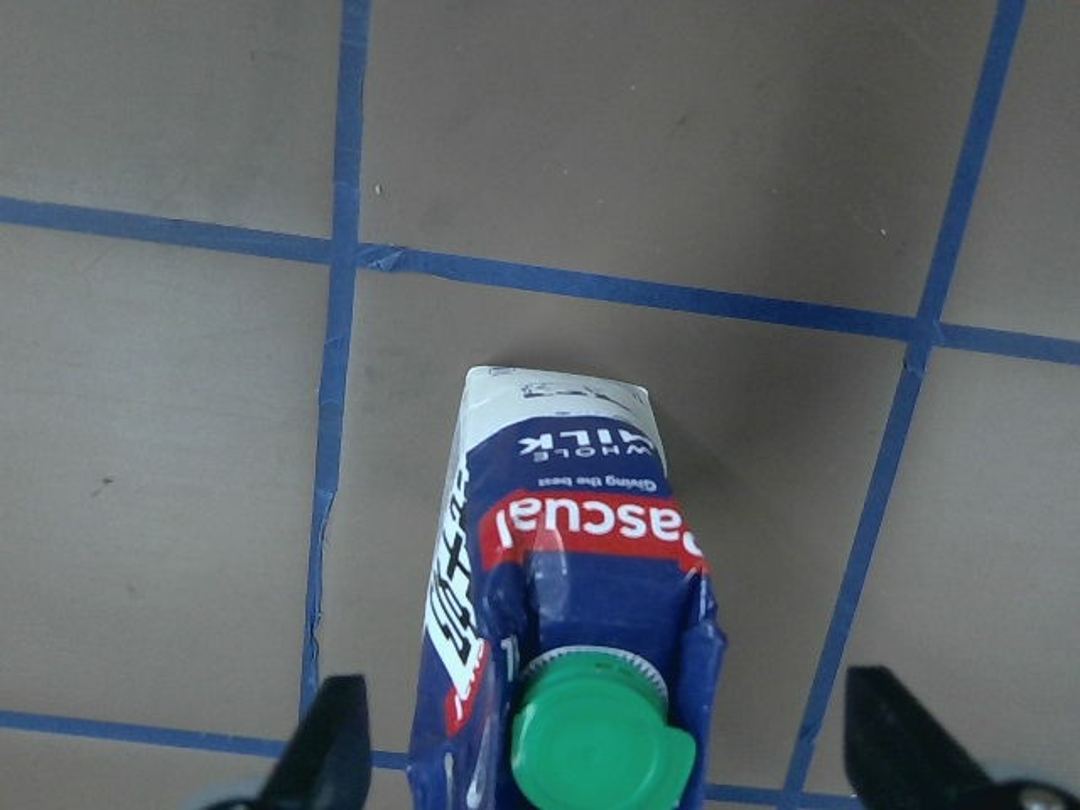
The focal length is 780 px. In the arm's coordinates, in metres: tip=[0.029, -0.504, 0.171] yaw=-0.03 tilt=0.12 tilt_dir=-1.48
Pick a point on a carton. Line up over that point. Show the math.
Carton: pixel (564, 574)
Spot straight below the gripper: (601, 687)
Gap right in the image: about -0.007 m
Gap up in the image: about 0.024 m
Image right, in the arm's axes = (cos(yaw), sin(yaw)) = (cos(-0.03), sin(-0.03)) = (1.000, -0.030)
Image up, in the arm's axes = (-sin(yaw), cos(yaw)) = (0.030, 1.000)
Move = gap right * image right + gap up * image up = -0.007 * (1.000, -0.030) + 0.024 * (0.030, 1.000) = (-0.006, 0.024) m
New position = tip + move = (0.029, -0.504) + (-0.006, 0.024) = (0.023, -0.480) m
Distance to move = sqrt((-0.006)^2 + 0.024^2) = 0.025 m
Lined up to begin with (within 0.02 m)? 0.025 >= 0.02, so no
